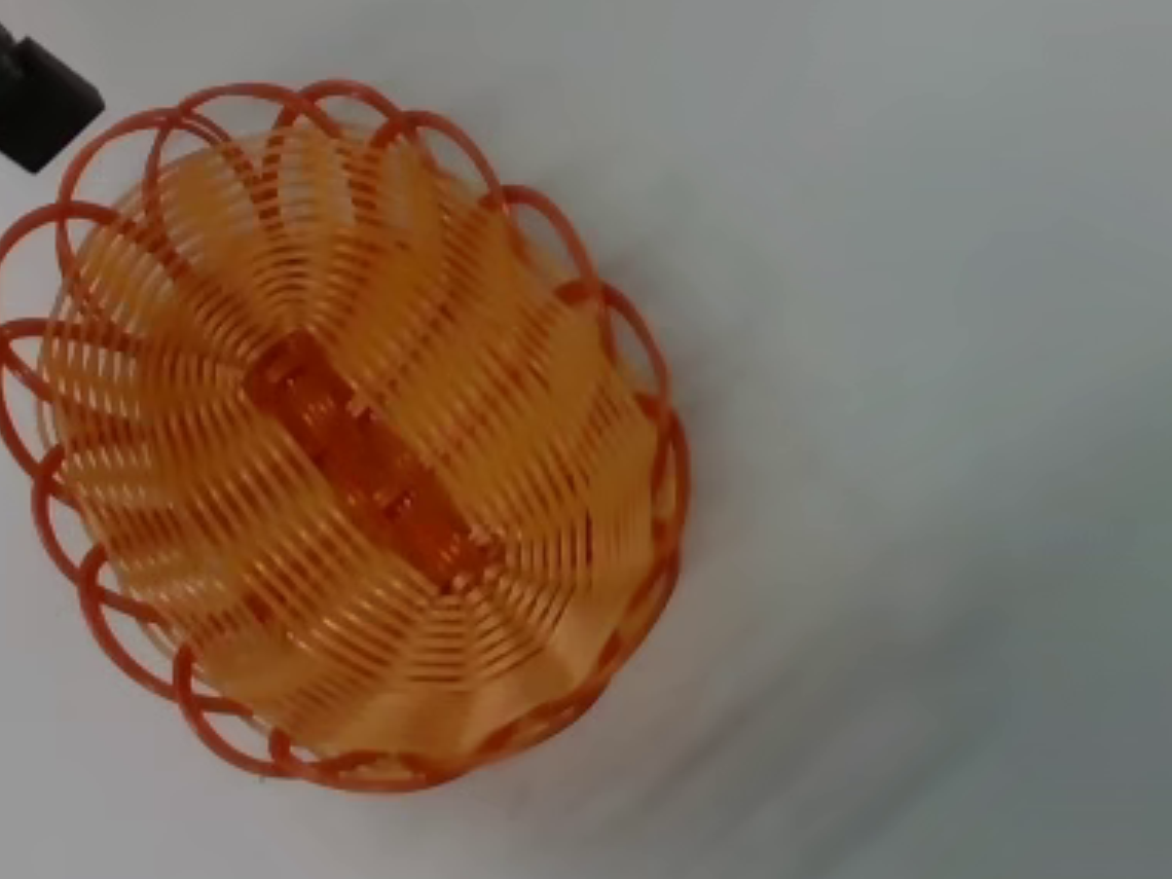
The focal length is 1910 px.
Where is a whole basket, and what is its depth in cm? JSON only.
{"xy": [359, 436], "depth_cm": 34.0}
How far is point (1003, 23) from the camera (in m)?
0.358
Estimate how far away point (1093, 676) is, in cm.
33.7
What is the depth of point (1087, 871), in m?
0.332
